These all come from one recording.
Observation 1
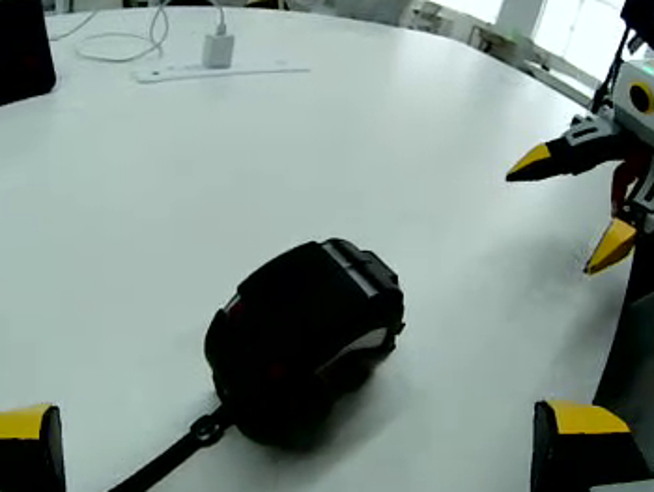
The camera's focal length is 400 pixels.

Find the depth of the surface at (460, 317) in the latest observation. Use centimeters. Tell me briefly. It's 27.0cm away.
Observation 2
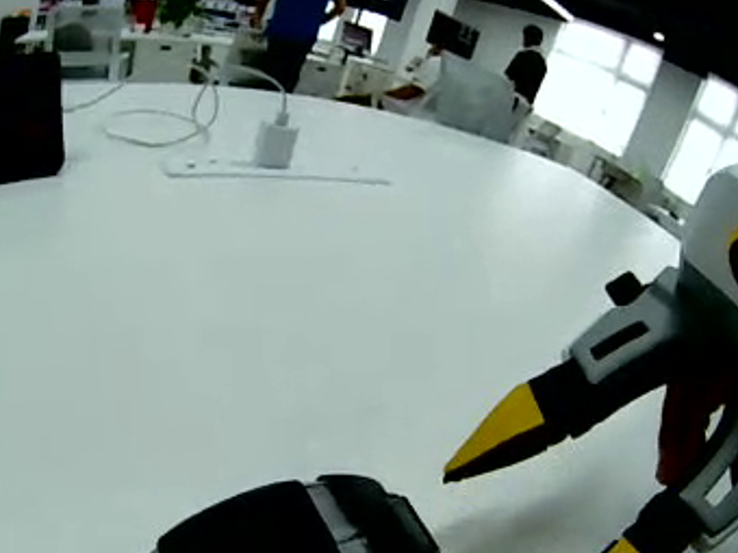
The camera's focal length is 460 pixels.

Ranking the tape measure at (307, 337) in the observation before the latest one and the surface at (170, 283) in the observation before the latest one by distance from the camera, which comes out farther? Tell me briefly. The surface at (170, 283) in the observation before the latest one, by depth.
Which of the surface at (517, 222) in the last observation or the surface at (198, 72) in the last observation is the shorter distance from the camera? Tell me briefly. The nearer one is the surface at (517, 222) in the last observation.
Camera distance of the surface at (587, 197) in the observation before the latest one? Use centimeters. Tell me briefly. Approximately 53.6cm.
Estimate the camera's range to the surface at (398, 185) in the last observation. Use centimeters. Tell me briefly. Approximately 63.6cm.
